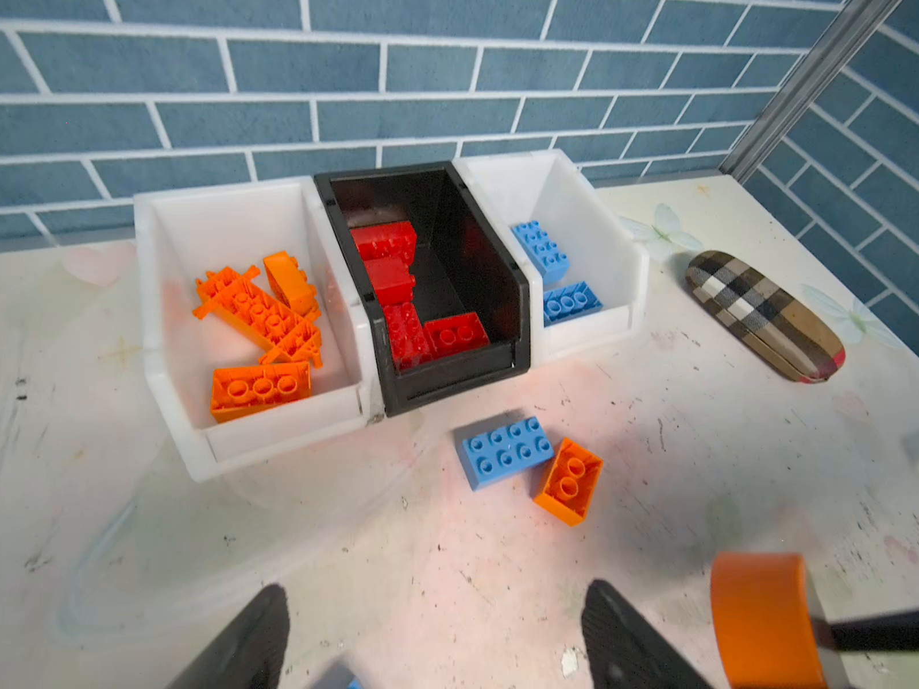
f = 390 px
[request] Move the end effector until it points at the large blue brick near (273, 65) — how far in each direction, sideways and vertical? [meters]
[reply] 0.131 metres left, then 0.152 metres up
[request] Can you see if the red lego near (456, 333) is left of the fingertips? Reply YES or NO.
[reply] NO
[request] What distance along the pointing axis separates the jaws from the red lego near (456, 333)? [meters]
[reply] 0.234 metres
[request] How far away does the large blue brick near (273, 65) sit from the point where this was shot? [meters]
[reply] 0.311 metres
